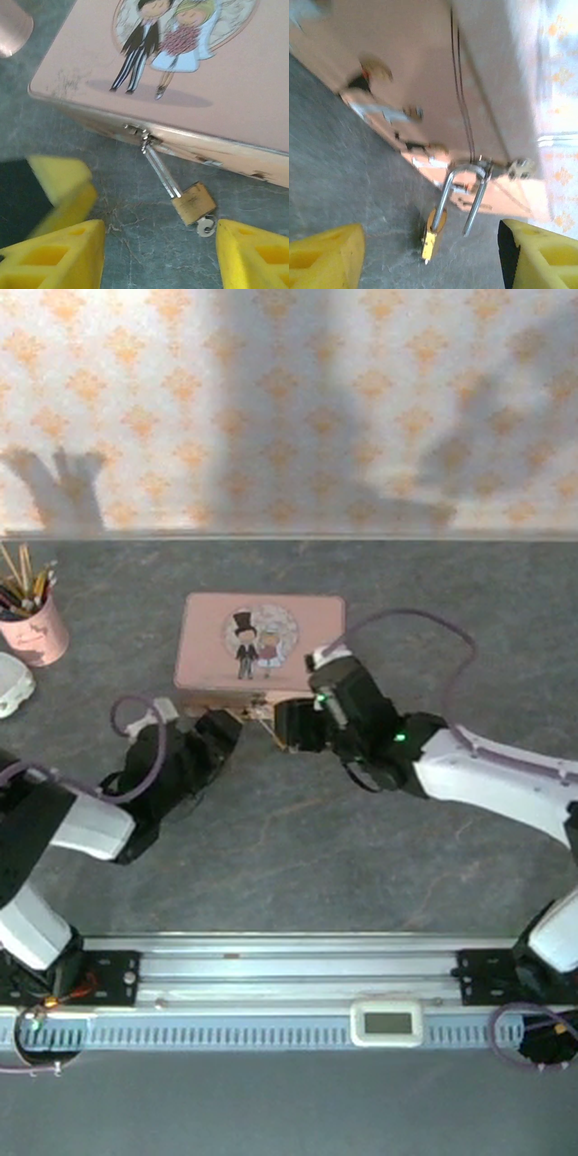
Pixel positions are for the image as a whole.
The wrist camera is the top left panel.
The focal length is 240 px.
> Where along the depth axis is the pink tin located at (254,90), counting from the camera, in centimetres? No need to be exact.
Approx. 13 centimetres
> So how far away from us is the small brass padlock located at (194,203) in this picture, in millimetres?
Approx. 191 millimetres
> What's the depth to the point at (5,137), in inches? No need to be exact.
Approx. 14 inches
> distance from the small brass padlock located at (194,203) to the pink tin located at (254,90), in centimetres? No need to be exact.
Approx. 10 centimetres
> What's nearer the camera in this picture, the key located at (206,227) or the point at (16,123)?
The key located at (206,227)
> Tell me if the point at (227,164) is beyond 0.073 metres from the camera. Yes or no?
Yes
